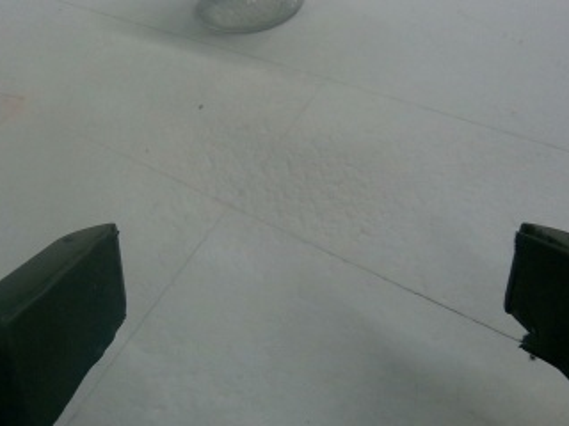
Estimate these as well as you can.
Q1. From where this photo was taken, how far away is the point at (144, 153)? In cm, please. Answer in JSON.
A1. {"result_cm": 19.0}

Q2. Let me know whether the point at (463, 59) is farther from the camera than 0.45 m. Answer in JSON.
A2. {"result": false}

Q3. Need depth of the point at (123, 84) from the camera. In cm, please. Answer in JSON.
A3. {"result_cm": 22.1}

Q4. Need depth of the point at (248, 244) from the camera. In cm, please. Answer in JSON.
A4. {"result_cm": 15.8}

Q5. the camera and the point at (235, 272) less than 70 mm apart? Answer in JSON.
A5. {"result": false}

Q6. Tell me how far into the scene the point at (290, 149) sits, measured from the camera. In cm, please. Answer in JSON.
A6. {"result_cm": 18.3}

